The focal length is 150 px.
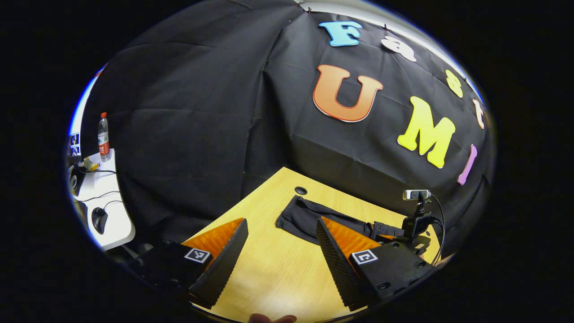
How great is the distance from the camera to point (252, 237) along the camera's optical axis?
287 millimetres

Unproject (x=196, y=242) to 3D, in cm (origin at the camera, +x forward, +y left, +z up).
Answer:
(8.2, 7.3, -7.1)

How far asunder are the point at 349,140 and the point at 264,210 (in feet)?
1.497

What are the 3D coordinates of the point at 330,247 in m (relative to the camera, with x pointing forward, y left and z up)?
(0.093, -0.035, -0.075)

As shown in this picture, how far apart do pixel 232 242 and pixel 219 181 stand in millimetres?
693

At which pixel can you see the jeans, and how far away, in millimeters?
[310, 216], 405 millimeters

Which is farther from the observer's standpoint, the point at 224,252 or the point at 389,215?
the point at 389,215

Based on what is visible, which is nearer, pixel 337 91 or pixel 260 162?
pixel 337 91

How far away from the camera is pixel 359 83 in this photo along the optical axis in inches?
19.11

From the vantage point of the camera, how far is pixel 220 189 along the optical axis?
28.80 inches

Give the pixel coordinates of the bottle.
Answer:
[103,142]

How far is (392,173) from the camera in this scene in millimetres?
520

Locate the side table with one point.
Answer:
(121,229)

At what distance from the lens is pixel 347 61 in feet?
1.535

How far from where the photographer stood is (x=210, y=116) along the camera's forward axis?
0.543m

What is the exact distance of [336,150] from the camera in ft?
1.927

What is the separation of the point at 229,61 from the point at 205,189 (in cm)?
74.6

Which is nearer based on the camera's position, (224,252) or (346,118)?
(224,252)

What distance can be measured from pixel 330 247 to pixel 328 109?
0.600 meters

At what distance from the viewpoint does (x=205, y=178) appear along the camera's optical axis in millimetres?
652
